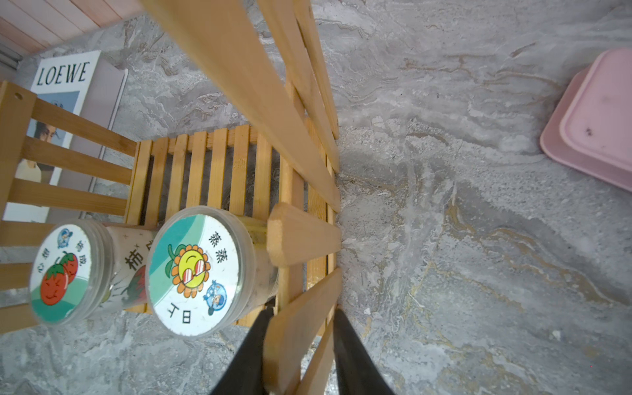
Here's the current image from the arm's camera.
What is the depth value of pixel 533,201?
Approx. 0.194 m
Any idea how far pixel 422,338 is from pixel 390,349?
Approx. 0.029 m
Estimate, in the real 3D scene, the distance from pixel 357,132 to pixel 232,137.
Approx. 0.152 m
